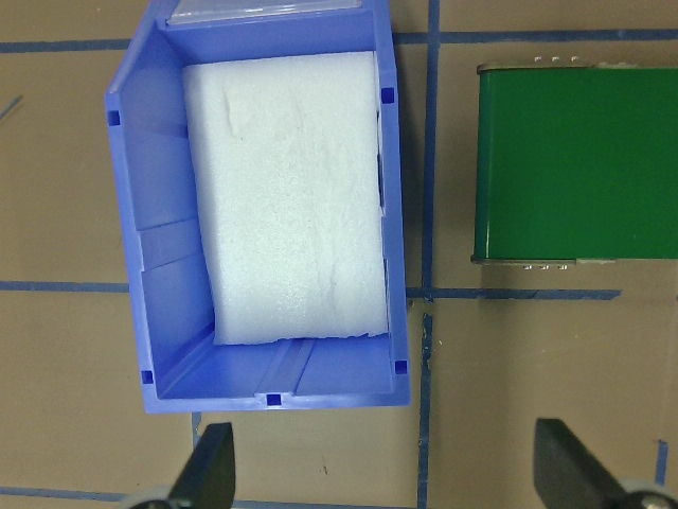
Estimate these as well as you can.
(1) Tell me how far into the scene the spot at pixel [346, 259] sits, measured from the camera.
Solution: Approximately 0.451 meters.
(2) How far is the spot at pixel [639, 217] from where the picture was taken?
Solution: Approximately 0.394 meters.
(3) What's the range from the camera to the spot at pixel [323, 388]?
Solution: Approximately 0.372 meters.
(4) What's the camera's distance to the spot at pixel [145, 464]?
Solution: Approximately 0.535 meters.
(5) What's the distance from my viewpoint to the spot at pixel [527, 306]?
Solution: Approximately 0.480 meters.
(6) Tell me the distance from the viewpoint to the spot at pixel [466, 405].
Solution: Approximately 0.500 meters.
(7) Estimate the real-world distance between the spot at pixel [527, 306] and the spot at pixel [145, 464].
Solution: Approximately 0.437 meters.
